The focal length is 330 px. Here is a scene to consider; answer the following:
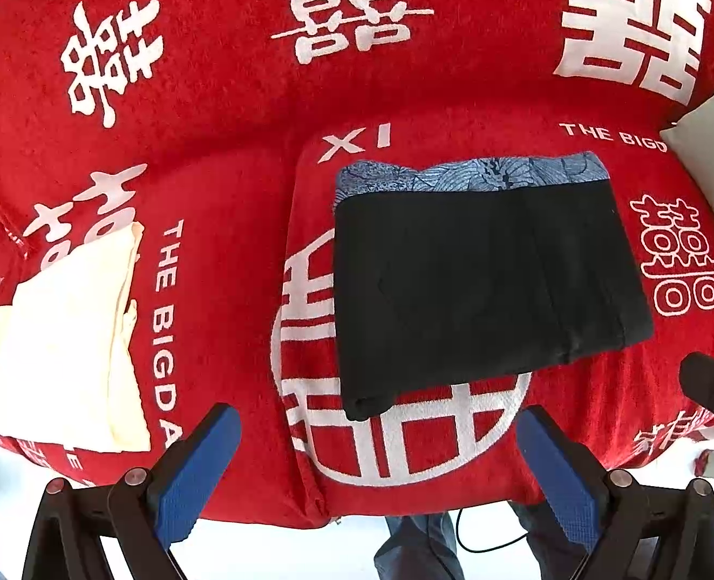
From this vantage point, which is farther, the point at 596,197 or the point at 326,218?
the point at 326,218

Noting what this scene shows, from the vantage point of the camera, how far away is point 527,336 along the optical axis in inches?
9.14

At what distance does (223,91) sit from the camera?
0.361 meters

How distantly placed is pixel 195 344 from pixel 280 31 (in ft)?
1.259

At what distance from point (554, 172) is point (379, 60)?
0.819ft

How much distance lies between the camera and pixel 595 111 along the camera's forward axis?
1.217 feet

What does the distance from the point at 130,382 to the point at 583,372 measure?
0.523m

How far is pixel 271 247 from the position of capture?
0.400 metres

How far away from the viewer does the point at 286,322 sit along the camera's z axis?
0.361 metres

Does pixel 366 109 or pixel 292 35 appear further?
pixel 366 109

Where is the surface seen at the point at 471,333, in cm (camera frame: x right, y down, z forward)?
(8.7, 3.2, 23.9)

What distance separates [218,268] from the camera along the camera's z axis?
38.5cm

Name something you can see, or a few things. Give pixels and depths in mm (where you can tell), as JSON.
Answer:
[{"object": "blue patterned cloth", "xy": [471, 173], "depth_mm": 281}, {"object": "folded cream cloth", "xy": [67, 341]}, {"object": "sofa", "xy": [211, 103], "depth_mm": 373}]

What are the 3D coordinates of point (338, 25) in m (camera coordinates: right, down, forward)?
(-0.027, -0.310, 0.297)

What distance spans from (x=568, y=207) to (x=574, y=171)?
4.0 centimetres

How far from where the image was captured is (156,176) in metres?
0.463

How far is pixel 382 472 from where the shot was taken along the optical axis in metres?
0.297
